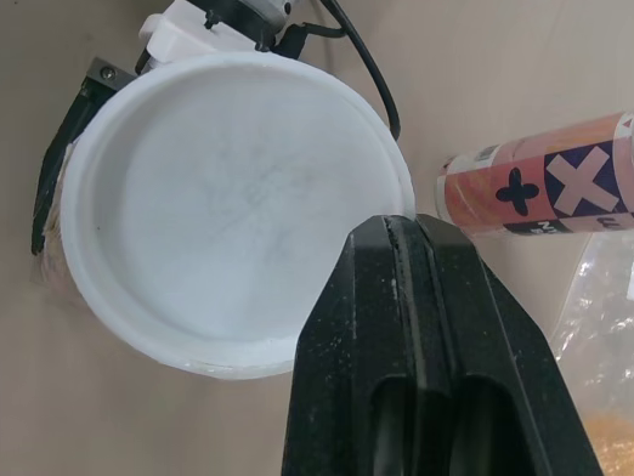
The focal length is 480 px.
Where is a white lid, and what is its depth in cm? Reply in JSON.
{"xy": [222, 179], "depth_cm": 10.3}
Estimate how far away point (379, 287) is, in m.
0.07
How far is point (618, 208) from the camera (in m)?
0.24
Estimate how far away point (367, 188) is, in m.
0.11
